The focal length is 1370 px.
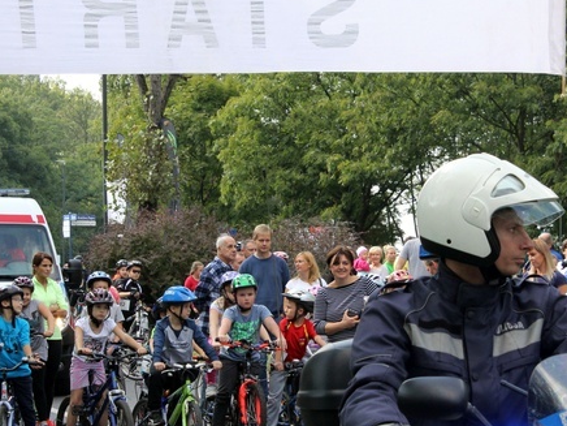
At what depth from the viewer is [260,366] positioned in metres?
12.5

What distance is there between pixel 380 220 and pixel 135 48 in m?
44.1

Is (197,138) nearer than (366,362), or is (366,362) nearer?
(366,362)

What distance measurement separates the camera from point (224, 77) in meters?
60.0

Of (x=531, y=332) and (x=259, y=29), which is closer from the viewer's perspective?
(x=531, y=332)

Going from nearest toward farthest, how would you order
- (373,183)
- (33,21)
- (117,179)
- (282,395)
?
(33,21) < (282,395) < (117,179) < (373,183)

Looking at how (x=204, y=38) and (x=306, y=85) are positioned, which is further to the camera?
(x=306, y=85)

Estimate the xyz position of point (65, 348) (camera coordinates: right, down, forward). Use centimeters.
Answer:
(-272, 169, 1711)

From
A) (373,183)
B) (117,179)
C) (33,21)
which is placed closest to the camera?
(33,21)

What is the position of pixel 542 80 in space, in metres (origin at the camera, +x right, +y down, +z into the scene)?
(8.64, -4.42, 45.52)

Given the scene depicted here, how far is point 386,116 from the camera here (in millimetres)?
47215

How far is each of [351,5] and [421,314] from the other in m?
6.63

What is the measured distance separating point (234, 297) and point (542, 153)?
111 feet

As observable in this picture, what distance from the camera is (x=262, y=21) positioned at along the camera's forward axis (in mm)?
10326

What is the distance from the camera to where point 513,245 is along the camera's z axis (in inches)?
154

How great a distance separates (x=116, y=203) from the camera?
3700 cm

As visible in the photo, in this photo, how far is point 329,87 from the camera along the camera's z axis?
170 ft

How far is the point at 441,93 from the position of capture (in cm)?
4651

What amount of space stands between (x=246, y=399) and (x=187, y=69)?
126 inches

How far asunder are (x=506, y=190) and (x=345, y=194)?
4754cm

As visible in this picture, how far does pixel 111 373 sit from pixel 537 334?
8673 mm

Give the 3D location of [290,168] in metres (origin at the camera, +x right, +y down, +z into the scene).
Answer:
(0.27, -1.66, 51.33)

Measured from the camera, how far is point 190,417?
1174 centimetres
